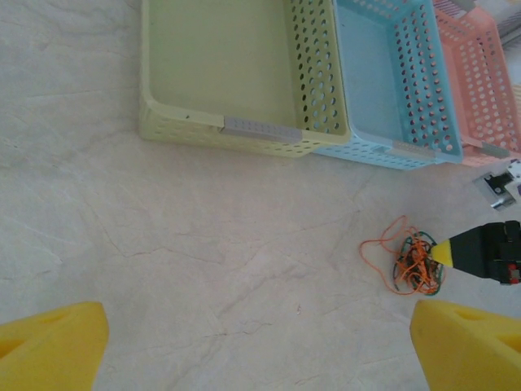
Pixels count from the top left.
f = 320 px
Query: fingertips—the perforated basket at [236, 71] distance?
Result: 34.7 cm
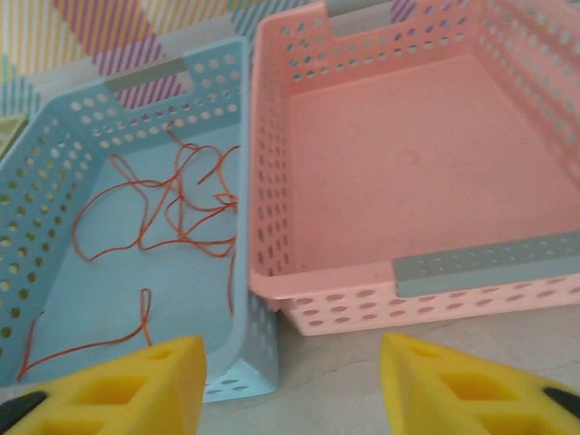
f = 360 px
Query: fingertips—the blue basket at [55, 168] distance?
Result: 33.0 cm
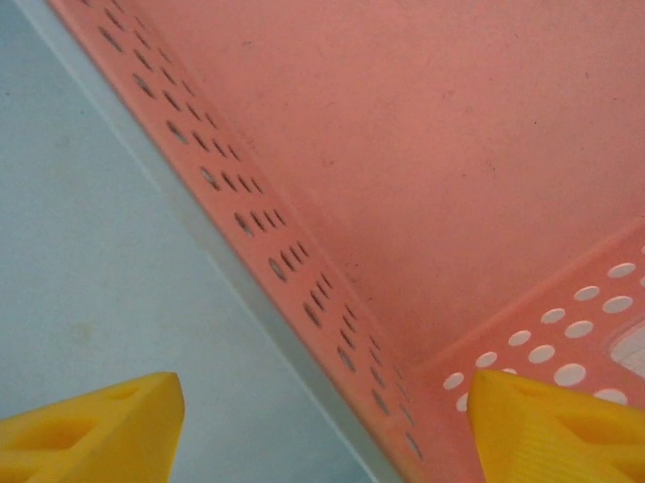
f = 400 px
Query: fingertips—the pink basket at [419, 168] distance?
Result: 10.8 cm
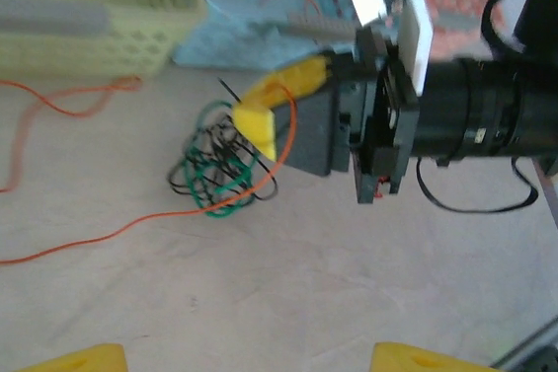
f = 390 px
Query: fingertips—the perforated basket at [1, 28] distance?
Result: 19.7 cm
